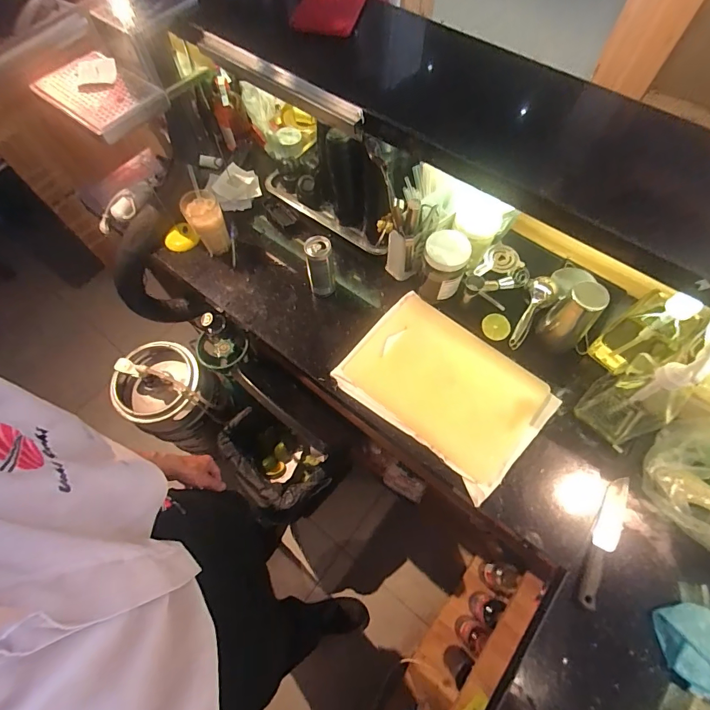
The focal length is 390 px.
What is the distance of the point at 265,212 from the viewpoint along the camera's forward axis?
970 millimetres

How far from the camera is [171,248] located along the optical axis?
0.942 metres

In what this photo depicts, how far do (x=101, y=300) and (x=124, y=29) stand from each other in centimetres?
117.9

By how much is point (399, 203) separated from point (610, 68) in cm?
165.4

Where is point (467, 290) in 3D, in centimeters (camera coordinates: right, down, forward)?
(23.3, -13.4, 81.8)

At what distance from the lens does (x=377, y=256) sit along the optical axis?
2.982 feet

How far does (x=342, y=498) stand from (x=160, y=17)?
54.29 inches

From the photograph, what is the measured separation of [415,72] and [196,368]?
6.571ft

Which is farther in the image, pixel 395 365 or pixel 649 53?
pixel 649 53

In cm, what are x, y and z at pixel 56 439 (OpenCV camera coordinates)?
(-22.1, 6.2, 28.9)

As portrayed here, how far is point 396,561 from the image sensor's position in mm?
1313

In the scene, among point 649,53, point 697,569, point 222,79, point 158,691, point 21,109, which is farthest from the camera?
point 649,53

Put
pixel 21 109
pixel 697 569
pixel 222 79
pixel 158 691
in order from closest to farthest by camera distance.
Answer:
pixel 158 691 → pixel 697 569 → pixel 222 79 → pixel 21 109

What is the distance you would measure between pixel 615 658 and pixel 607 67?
2.091 meters

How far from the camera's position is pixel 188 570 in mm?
371

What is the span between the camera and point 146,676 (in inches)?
10.11

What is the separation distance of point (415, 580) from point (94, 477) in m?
1.251

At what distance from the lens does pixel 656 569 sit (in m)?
0.669

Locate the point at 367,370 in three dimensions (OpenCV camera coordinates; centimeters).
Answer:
(2.6, 3.2, 81.8)

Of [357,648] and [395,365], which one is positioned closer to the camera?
[395,365]

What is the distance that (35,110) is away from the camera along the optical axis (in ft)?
3.761

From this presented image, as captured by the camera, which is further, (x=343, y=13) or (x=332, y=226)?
(x=332, y=226)

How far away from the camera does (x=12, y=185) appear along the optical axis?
153.8 centimetres
